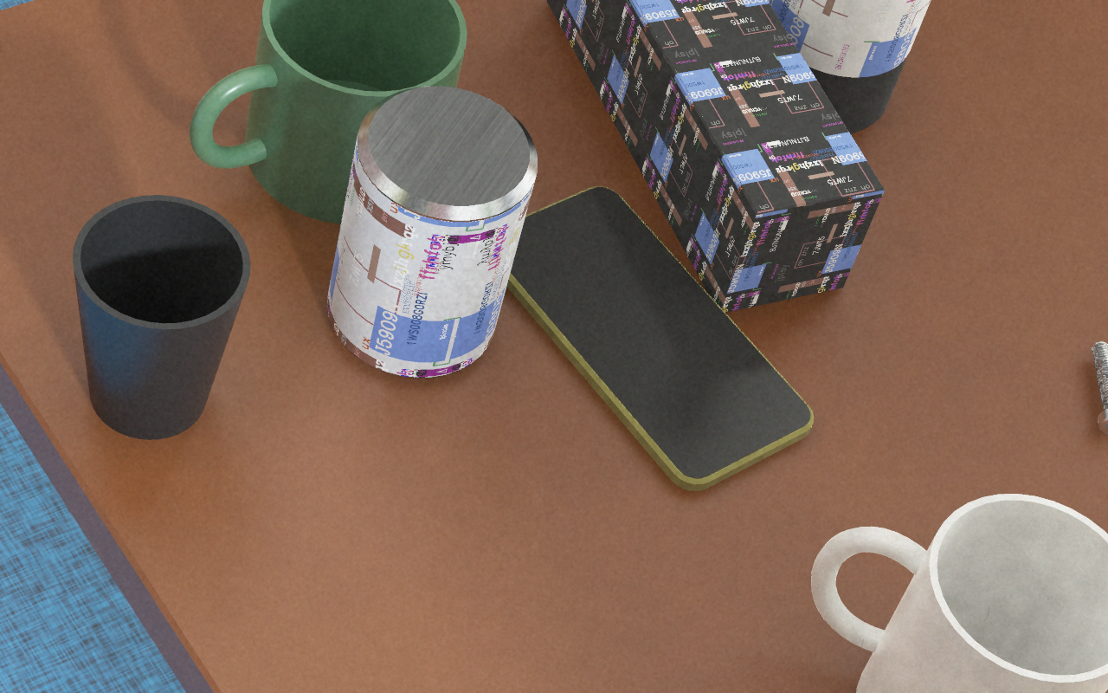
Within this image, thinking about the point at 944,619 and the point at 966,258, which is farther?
the point at 966,258

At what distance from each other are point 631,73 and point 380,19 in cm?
11.9

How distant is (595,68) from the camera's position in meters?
1.204

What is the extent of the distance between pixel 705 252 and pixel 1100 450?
198mm

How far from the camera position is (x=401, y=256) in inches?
39.96

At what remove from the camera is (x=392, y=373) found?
107.0cm

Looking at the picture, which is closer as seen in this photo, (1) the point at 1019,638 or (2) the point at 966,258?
(1) the point at 1019,638

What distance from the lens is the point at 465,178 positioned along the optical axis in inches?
39.55

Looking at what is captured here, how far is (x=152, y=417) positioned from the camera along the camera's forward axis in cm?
101.6

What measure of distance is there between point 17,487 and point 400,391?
92.3 cm

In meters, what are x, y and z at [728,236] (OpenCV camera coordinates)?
(0.077, -0.049, 1.109)

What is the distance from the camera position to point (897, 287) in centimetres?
116.4

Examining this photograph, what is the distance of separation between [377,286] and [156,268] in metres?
0.090

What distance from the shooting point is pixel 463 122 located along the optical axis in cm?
102.4

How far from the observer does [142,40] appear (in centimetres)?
117.3

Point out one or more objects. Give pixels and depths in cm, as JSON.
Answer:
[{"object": "can", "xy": [429, 230], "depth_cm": 100.0}, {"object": "mug", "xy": [995, 591], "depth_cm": 101.4}]

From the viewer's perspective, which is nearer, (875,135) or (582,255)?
(582,255)

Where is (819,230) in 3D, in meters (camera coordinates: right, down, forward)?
(0.117, -0.051, 1.111)
